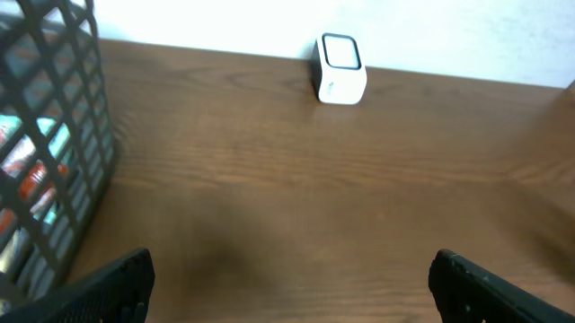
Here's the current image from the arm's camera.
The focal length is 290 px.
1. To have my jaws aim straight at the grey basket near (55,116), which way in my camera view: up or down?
up
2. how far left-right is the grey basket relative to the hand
left by 16.1 centimetres
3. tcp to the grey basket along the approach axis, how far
12.2 centimetres
